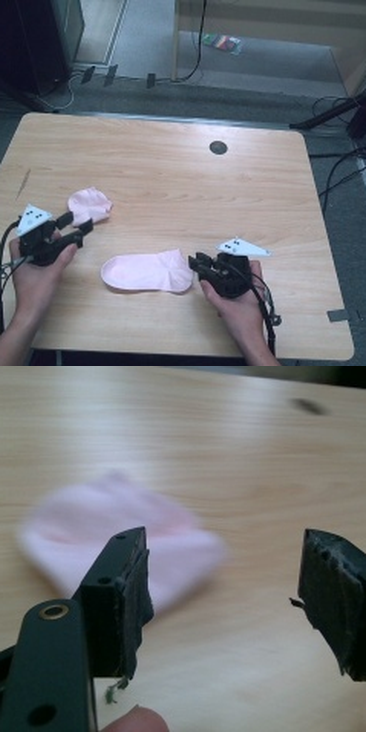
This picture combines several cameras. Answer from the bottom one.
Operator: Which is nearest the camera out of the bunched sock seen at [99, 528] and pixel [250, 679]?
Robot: pixel [250, 679]
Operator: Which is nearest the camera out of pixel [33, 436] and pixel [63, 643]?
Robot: pixel [63, 643]
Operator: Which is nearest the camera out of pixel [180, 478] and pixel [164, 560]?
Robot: pixel [164, 560]
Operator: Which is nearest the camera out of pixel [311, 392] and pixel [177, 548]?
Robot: pixel [177, 548]
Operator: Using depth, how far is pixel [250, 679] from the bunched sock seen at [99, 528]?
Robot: 10.8 cm
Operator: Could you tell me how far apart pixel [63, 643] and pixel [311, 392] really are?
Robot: 53.9 cm
